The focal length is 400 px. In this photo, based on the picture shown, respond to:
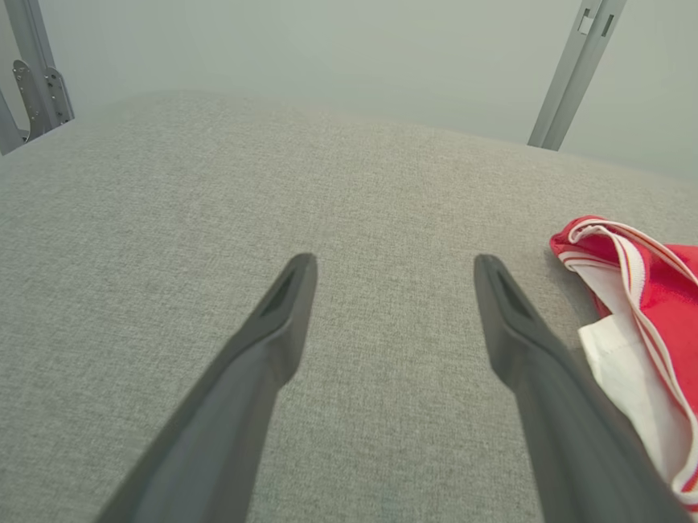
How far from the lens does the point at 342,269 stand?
239 millimetres

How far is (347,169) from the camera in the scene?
1.084 feet

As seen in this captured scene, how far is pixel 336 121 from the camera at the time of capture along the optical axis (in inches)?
16.29

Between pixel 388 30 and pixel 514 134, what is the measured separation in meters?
0.313

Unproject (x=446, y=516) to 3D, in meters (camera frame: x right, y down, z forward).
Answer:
(0.040, 0.103, 0.157)

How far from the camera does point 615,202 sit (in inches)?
13.25

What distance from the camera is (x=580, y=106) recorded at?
699mm

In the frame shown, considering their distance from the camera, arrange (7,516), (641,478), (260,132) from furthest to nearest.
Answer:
(260,132) > (7,516) > (641,478)

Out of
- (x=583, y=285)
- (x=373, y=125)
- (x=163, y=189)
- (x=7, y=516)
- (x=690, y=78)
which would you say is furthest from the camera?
(x=690, y=78)

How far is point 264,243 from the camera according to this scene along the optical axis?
0.826 feet

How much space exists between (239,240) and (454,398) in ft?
0.517

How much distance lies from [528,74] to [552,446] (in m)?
0.777

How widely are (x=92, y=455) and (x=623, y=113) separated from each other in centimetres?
90.0

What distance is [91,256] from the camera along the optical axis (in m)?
0.237

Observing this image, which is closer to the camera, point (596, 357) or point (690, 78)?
point (596, 357)

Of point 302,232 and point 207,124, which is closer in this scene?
point 302,232

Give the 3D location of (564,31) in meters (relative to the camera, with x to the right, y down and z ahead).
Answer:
(0.371, -0.399, 0.620)

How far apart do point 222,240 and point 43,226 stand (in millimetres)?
112

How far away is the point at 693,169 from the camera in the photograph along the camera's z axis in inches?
28.63

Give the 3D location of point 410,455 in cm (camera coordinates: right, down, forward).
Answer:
(2.7, 8.4, 17.1)

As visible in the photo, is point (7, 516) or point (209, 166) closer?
point (7, 516)

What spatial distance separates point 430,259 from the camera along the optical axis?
0.830ft

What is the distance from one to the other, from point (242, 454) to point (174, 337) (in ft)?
0.489
